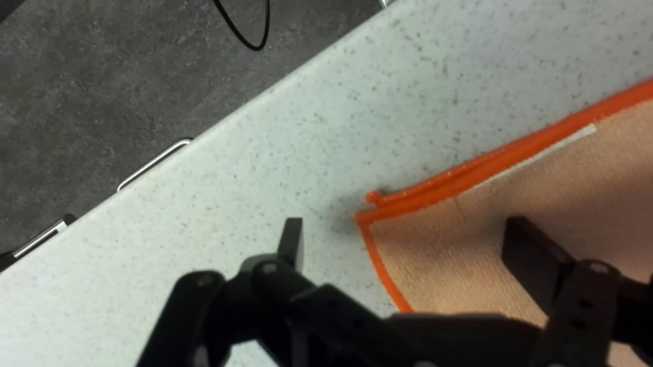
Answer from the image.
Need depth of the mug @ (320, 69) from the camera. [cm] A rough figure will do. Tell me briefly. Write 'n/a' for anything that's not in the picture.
n/a
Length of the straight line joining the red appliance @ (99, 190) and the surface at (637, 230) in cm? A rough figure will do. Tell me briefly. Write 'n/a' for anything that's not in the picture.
n/a
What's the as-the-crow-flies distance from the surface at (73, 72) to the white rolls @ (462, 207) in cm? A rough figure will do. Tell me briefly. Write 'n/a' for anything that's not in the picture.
n/a
Locate the cloth and estimate the distance from the camera (cm). Write 'n/a' for anything that's not in the picture.
(444, 249), 17 cm
